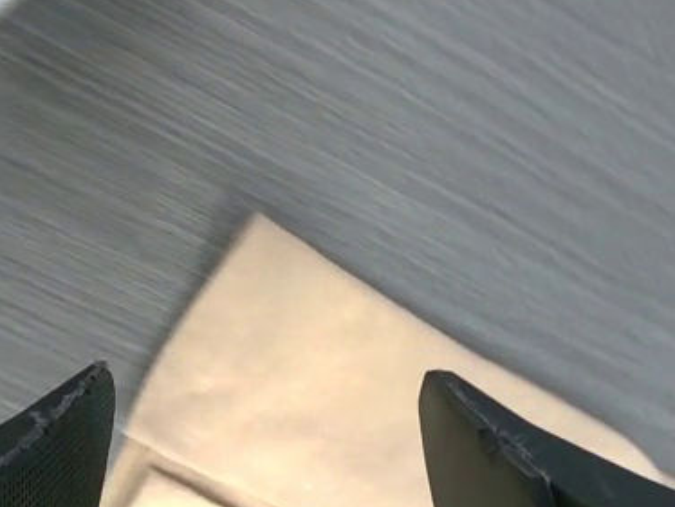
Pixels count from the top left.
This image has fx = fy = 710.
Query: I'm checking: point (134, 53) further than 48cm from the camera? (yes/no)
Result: no
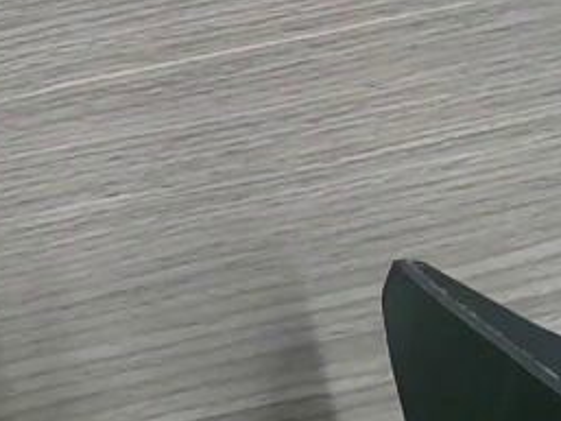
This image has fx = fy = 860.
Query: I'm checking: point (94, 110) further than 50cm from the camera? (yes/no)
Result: no
